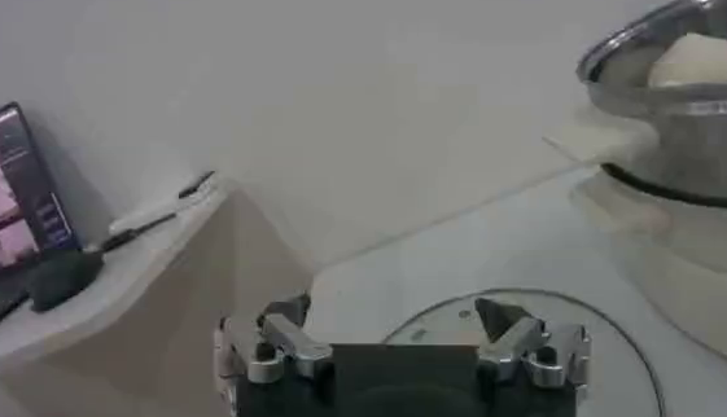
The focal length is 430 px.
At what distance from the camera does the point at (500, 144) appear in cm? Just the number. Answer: 65.1
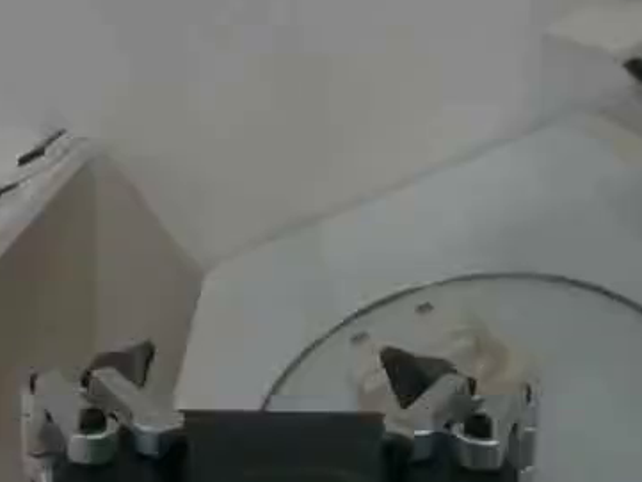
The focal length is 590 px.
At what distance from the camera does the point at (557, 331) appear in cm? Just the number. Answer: 41.5
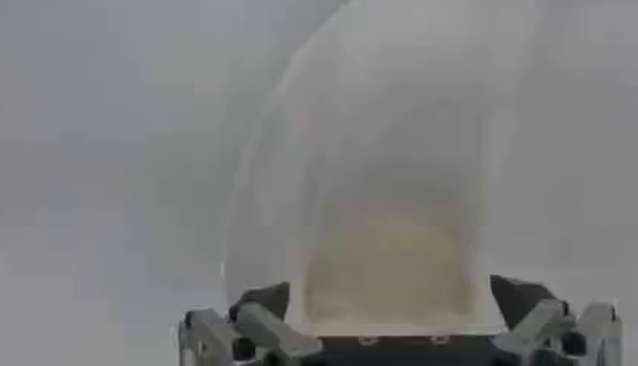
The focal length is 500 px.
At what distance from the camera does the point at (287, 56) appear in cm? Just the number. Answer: 24.4
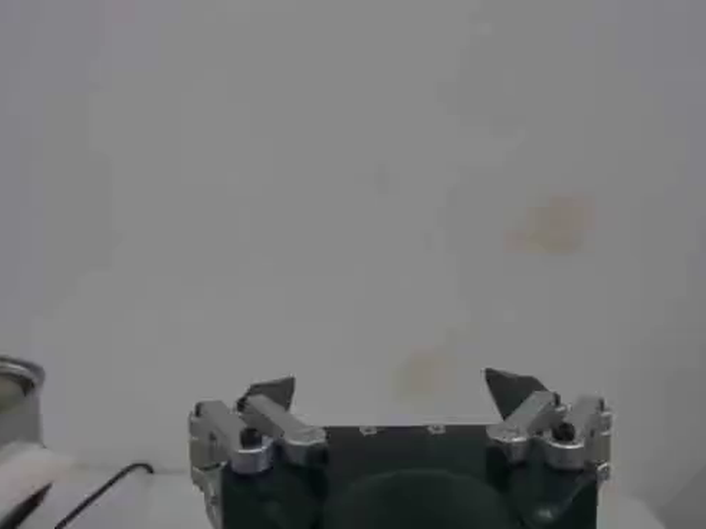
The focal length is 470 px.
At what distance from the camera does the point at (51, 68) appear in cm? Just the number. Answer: 60.4
